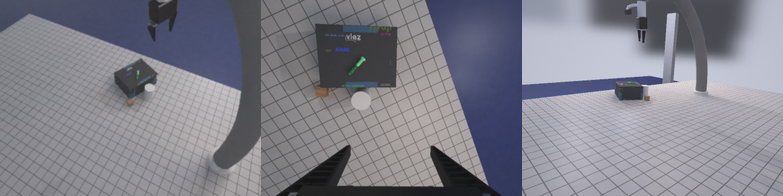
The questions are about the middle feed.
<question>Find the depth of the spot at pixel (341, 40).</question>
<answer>About 30.7 centimeters from the camera.</answer>
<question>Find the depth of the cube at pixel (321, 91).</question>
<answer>About 37.1 centimeters from the camera.</answer>
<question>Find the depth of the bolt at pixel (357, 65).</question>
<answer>About 31.4 centimeters from the camera.</answer>
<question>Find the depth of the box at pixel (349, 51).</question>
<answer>About 31.4 centimeters from the camera.</answer>
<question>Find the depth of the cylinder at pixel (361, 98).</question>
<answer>About 35.0 centimeters from the camera.</answer>
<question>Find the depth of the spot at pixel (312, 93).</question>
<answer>About 39.1 centimeters from the camera.</answer>
